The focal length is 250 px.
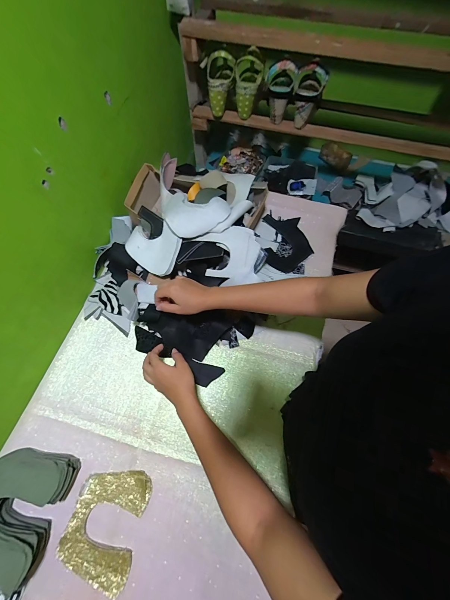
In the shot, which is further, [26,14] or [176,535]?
[176,535]

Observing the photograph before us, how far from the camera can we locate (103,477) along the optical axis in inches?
19.19

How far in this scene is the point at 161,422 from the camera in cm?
53.2

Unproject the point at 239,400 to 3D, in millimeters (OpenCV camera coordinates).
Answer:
(33, 224, 552)

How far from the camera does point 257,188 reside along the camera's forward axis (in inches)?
26.38

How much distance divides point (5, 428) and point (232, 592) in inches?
21.22

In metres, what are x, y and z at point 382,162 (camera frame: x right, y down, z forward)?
(0.689, -0.603, 1.079)

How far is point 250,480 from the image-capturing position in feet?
1.12

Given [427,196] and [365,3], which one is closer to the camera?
[365,3]

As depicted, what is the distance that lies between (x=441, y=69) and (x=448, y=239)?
0.54 m

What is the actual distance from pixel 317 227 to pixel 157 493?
76.7 centimetres

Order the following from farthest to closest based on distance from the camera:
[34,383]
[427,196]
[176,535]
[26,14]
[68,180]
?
[427,196] → [34,383] → [68,180] → [176,535] → [26,14]

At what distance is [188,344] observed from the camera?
1.909ft

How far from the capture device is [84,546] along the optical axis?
444 mm

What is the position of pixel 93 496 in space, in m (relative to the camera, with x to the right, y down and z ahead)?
(-0.250, 0.375, 0.471)

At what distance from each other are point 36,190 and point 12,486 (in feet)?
1.71

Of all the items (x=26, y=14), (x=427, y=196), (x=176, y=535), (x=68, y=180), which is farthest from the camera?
(x=427, y=196)

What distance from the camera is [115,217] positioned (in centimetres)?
65.8

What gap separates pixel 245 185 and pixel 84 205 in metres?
0.41

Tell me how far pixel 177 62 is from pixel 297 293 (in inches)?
34.21

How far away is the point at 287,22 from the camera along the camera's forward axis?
685 mm

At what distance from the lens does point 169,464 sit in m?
0.50

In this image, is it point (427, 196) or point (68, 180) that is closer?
point (68, 180)
